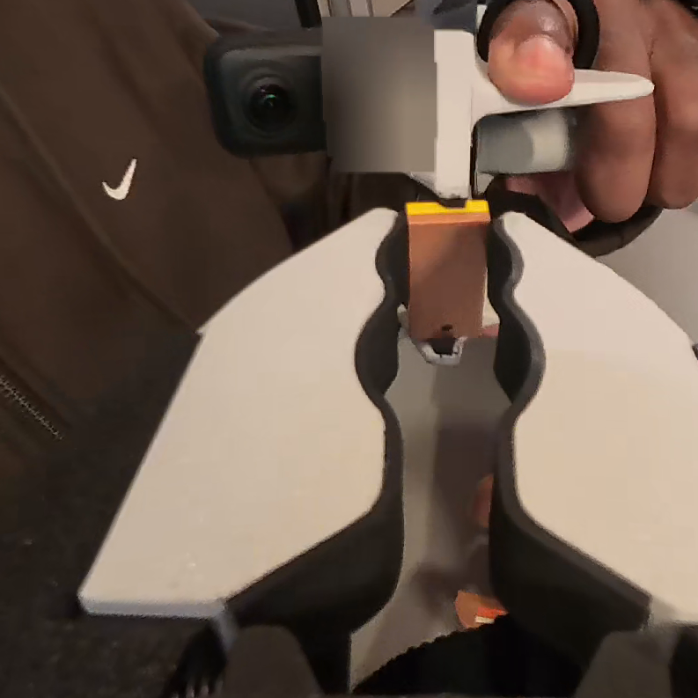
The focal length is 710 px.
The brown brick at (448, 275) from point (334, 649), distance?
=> about 6.8 in
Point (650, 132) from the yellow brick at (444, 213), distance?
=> about 3.7 in
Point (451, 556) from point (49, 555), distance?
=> about 9.3 in
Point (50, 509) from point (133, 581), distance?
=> about 0.5 in
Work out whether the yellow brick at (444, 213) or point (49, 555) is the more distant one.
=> the yellow brick at (444, 213)
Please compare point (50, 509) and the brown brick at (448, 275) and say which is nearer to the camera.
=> point (50, 509)
